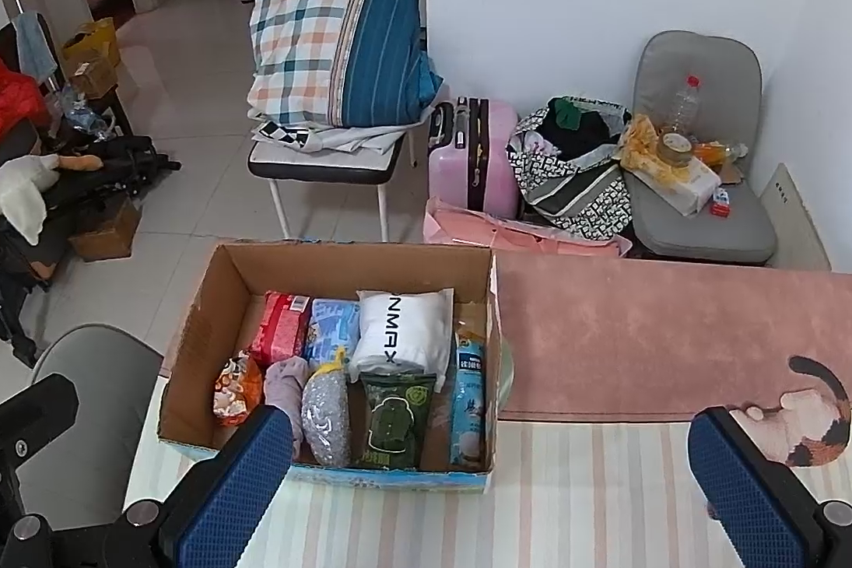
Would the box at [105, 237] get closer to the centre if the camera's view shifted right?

No

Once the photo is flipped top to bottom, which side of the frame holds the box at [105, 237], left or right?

Left

